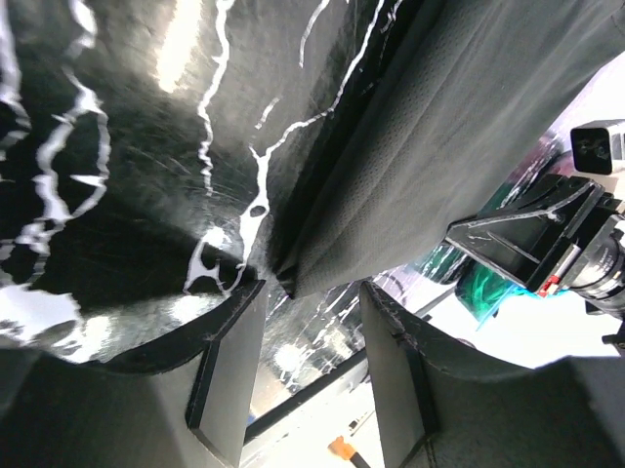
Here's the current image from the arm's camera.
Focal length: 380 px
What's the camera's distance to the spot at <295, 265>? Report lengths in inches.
About 5.9 inches from the camera.
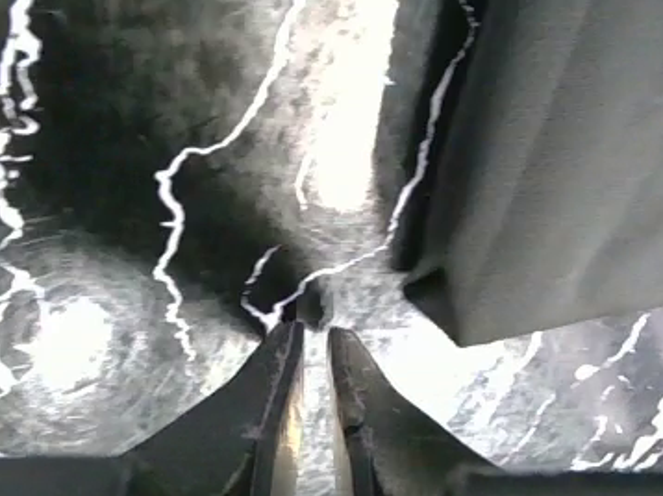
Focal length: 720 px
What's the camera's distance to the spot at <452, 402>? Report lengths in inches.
About 7.5 inches from the camera.
